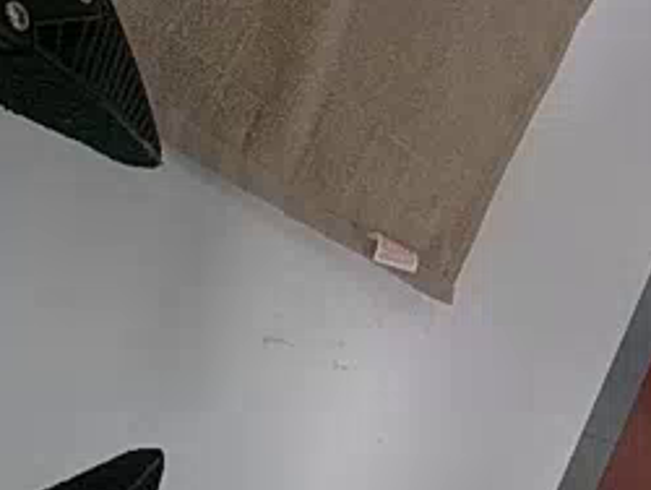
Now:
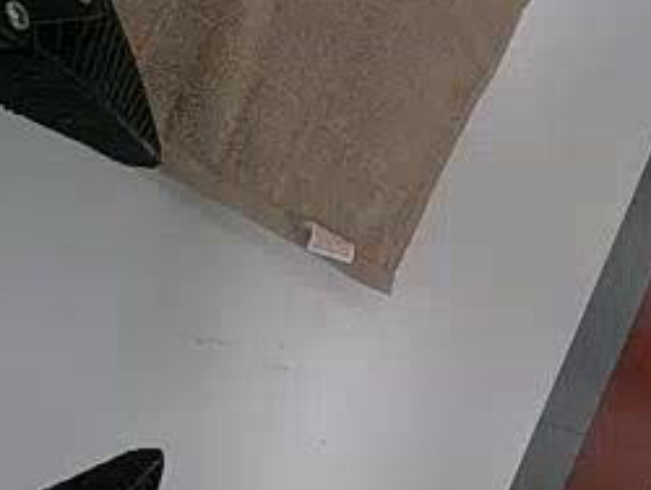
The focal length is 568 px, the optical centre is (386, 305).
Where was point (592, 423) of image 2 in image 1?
[623, 430]
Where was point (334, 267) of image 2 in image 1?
[398, 276]
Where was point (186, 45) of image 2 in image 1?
[264, 63]
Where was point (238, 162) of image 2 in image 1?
[309, 176]
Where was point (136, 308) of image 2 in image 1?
[212, 317]
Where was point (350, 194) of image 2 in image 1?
[413, 205]
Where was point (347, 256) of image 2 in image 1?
[411, 266]
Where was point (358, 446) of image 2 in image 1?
[413, 453]
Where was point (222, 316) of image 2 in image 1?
[290, 325]
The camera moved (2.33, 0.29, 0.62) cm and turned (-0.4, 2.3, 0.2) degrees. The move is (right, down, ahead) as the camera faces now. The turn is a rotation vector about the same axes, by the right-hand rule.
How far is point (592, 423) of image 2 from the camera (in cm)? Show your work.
Match in image 1: (623, 430)
Lens distortion: small
Corrected for the turn = (623, 430) rotated by (0.4, -2.3, -0.2) degrees = (597, 423)
Disparity in x = 597 - 592 = 5 px, too small to triangulate
Depth ≈ 215.2 cm
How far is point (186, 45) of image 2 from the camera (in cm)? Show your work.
Match in image 1: (264, 63)
Lens distortion: small
Corrected for the turn = (264, 63) rotated by (0.4, -2.3, -0.2) degrees = (239, 56)
Disparity in x = 239 - 186 = 53 px
Pixels from centre = 239 - 386 = -147 px
Depth = (focal length * move right - pixels from centre * move ahead) / disparity = (568 * 2.33 - (-147) * 0.62) / 53 = (1323.44 - (-91.14)) / 53 = 1414.58 / 53 = 26.7 cm
